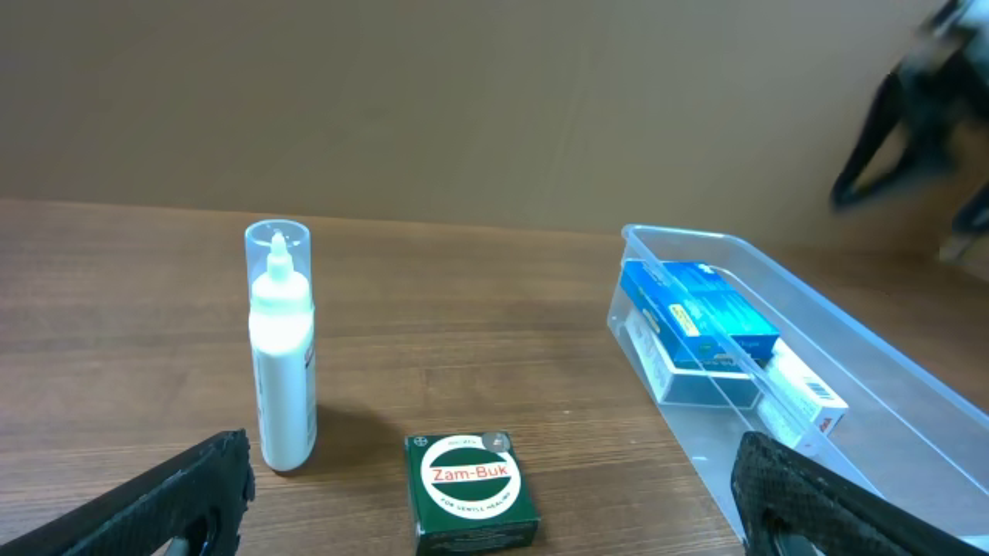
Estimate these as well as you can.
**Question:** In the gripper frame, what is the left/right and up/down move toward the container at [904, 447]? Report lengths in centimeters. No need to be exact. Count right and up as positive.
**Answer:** [27, -17]

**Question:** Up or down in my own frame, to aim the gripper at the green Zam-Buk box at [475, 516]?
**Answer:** down

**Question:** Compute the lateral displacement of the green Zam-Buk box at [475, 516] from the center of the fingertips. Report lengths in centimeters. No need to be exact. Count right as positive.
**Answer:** -1

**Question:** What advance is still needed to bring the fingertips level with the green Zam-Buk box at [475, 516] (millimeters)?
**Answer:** 106

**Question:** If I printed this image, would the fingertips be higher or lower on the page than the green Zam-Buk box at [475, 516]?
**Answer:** higher

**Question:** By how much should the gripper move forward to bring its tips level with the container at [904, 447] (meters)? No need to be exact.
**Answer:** 0.17

